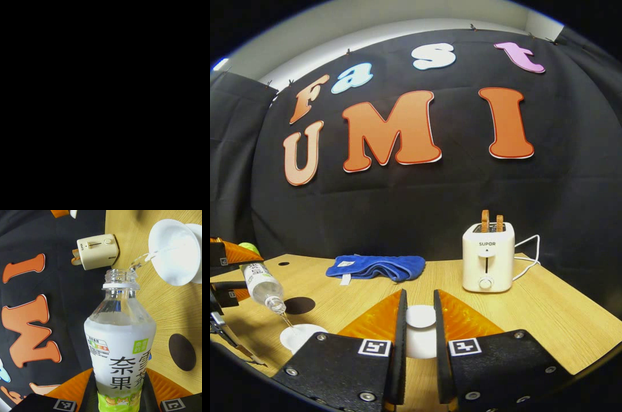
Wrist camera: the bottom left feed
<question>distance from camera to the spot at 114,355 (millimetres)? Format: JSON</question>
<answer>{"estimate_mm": 78}</answer>
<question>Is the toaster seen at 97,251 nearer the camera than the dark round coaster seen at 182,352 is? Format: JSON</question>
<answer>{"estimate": false}</answer>
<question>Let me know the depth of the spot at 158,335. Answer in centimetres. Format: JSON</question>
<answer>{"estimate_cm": 32.4}</answer>
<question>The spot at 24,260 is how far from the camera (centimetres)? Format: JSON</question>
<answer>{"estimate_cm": 55.0}</answer>
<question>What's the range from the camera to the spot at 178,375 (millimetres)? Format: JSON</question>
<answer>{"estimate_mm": 242}</answer>
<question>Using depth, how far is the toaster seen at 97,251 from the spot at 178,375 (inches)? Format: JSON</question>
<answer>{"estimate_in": 21.1}</answer>
